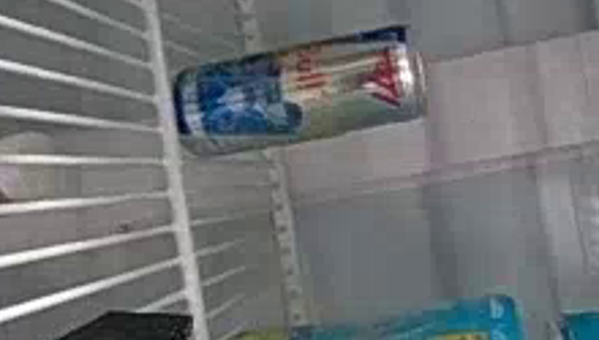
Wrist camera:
<question>delta depth pixel (488,96) vs pixel (194,77)?</question>
<answer>10.9 centimetres.</answer>
<question>Need depth of the can located at (295,88) from the camera.</question>
<answer>30.7 centimetres.</answer>
<question>Work out how far pixel (333,140) is from the can located at (295,88).</question>
<answer>17.5 centimetres.</answer>
<question>What is the distance between the camera and pixel (333,140)?</question>
<answer>47.8 centimetres.</answer>
<question>is pixel (535,123) nearer to camera compared to pixel (170,80)</question>
<answer>No.</answer>
<question>Which of the two, pixel (167,183) or pixel (371,300), is further from the camera?</question>
<answer>Pixel (371,300).</answer>
<question>What's the as-the-crow-flies distance from pixel (167,183) to pixel (488,96)?</question>
<answer>24.8 centimetres.</answer>
<question>How much is the distance from pixel (194,77) to pixel (535,123)?</question>
<answer>25.5 centimetres.</answer>
